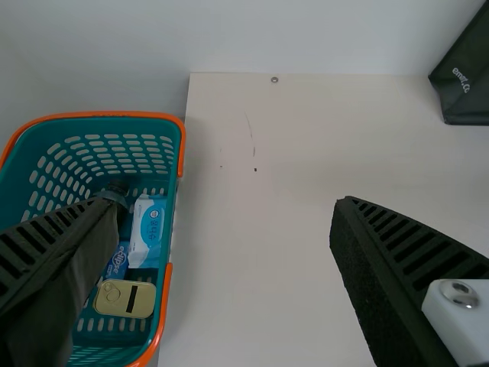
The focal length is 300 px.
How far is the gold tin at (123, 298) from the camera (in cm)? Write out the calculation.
True size: about 5.7 cm
Opposite edges: (122, 316), (126, 280)
Size in the image = sqrt((126 - 122)^2 + (316 - 280)^2) = 36 px
Distance from the camera = focal length * true size / size in the image = 300 * 5.7 / 36 = 47.5 cm
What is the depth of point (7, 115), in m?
0.596
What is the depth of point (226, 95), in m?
0.575
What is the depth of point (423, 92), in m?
0.580
